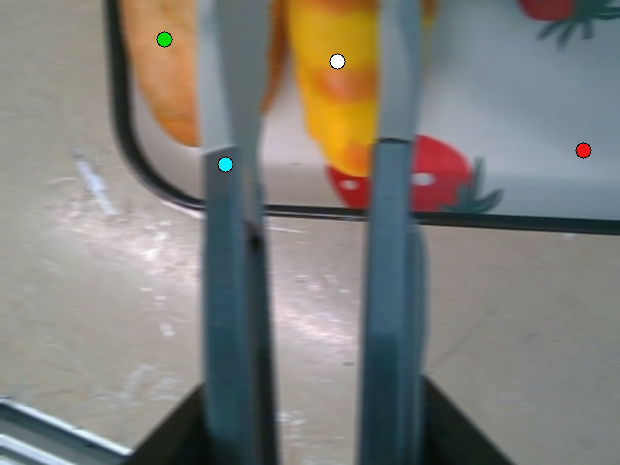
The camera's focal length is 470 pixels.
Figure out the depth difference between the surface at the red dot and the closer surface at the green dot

0.040 m more distance.

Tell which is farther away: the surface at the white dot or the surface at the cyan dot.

The surface at the white dot.

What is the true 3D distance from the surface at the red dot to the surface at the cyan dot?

They're about 0.196 m apart.

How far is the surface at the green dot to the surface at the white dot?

It's about 0.066 m.

